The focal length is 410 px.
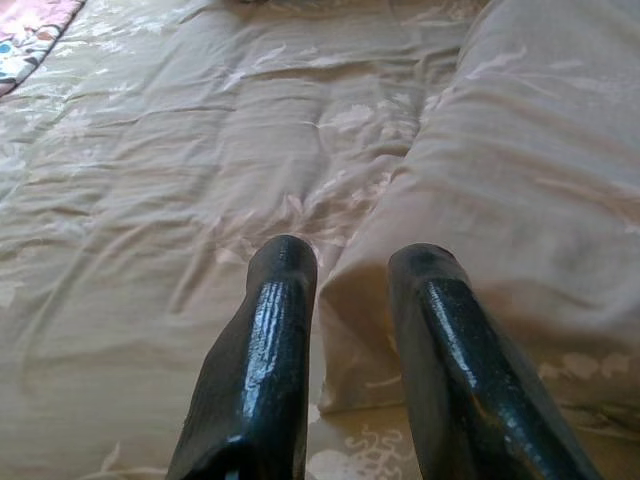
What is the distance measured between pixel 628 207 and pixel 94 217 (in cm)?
52.2

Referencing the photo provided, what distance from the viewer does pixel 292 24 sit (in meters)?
0.744

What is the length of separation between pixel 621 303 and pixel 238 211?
362 mm

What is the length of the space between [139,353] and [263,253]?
0.323 m

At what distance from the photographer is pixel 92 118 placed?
62.2cm

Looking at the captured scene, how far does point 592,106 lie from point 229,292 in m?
0.369

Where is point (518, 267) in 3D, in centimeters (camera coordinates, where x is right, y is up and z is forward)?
(12.2, -1.5, 24.6)

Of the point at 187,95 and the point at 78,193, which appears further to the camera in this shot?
the point at 187,95

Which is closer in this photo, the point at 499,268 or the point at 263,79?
the point at 499,268

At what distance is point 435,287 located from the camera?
73 mm

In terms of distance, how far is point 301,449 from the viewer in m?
0.061

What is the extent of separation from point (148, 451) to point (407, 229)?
0.861ft

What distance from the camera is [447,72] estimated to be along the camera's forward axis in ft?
1.947

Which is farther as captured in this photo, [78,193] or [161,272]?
[78,193]

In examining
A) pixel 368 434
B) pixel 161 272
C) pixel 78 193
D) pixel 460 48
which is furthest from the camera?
pixel 460 48

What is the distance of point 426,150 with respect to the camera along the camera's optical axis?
0.342 meters

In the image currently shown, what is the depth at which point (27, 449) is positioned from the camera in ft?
1.059

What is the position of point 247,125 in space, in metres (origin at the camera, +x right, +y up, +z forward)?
(-0.106, 0.168, 0.572)

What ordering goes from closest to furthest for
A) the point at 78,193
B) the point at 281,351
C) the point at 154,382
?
the point at 281,351 → the point at 154,382 → the point at 78,193

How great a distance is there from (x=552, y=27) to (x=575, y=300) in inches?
14.18

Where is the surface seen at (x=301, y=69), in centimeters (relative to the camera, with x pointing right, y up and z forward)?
(-3.2, 28.2, 64.7)

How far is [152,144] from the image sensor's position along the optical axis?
562 mm

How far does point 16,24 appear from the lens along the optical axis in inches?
32.52
